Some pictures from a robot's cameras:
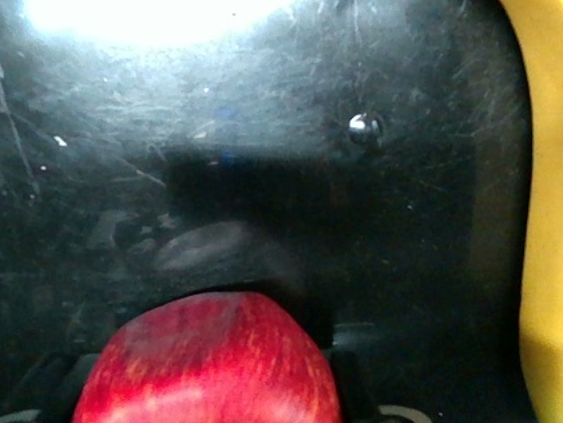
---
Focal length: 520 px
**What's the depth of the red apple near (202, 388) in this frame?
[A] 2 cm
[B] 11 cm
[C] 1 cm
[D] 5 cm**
[B] 11 cm

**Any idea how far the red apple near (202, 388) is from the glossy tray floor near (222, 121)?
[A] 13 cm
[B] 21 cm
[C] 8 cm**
[C] 8 cm

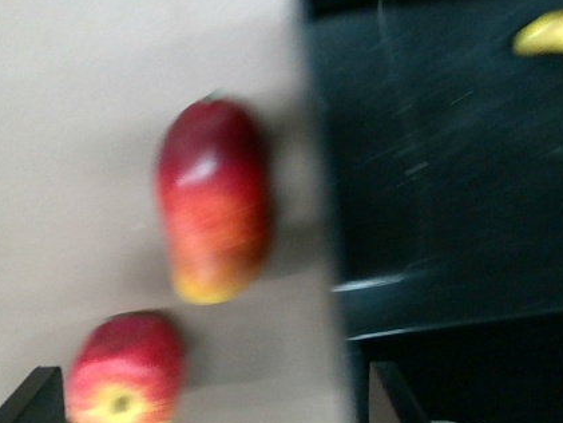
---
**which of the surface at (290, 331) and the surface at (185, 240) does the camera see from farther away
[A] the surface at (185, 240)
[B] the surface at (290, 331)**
[B] the surface at (290, 331)

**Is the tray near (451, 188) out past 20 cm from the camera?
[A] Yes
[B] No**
[A] Yes

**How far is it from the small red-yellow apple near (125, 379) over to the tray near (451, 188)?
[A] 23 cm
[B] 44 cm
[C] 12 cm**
[A] 23 cm

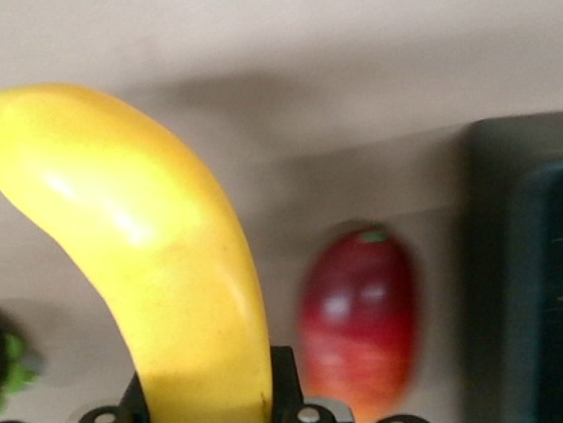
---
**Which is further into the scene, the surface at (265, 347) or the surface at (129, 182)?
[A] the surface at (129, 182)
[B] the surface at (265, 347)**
[B] the surface at (265, 347)

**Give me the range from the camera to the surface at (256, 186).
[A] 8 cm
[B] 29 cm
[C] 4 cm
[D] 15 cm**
[B] 29 cm

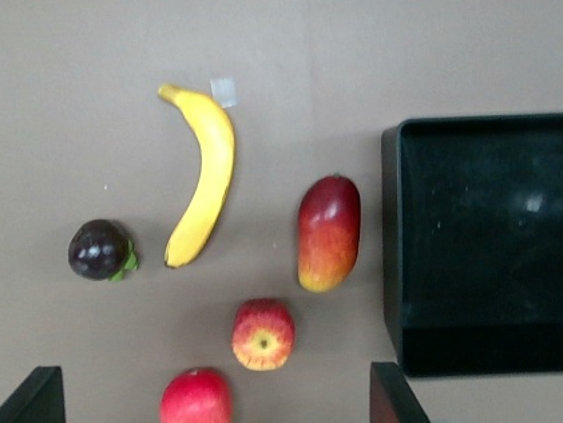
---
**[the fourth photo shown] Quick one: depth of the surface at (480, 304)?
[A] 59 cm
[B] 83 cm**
[A] 59 cm

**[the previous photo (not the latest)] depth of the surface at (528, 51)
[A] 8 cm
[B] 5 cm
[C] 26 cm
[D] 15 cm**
[C] 26 cm

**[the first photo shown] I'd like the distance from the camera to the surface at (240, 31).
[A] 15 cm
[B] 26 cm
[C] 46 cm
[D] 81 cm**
[A] 15 cm

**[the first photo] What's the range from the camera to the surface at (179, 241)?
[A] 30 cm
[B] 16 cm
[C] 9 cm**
[B] 16 cm

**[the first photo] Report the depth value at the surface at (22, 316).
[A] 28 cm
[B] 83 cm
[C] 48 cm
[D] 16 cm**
[D] 16 cm

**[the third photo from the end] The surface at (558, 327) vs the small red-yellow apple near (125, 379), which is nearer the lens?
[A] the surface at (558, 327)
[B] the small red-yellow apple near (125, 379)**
[B] the small red-yellow apple near (125, 379)

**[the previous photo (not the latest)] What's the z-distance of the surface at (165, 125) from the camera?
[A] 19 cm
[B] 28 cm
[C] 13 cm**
[B] 28 cm

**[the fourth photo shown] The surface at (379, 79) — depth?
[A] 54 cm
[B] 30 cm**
[A] 54 cm

